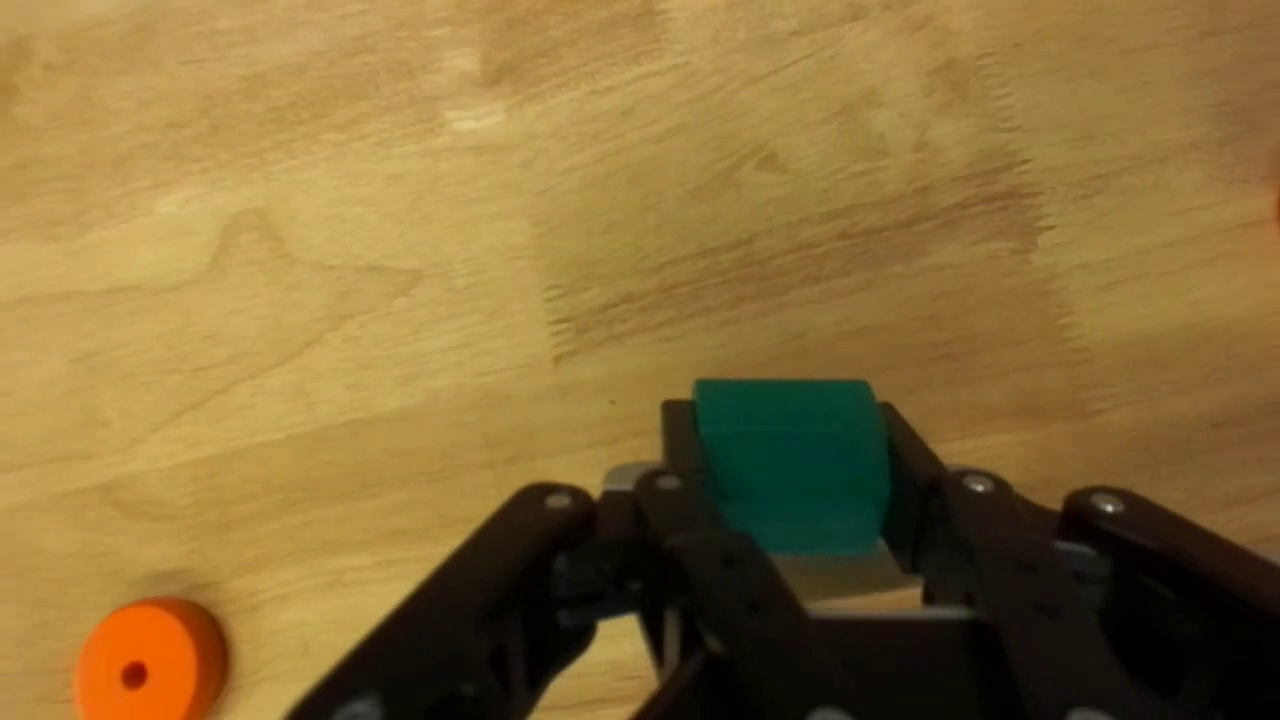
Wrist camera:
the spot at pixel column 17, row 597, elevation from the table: 0.000 meters.
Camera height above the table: 0.194 meters.
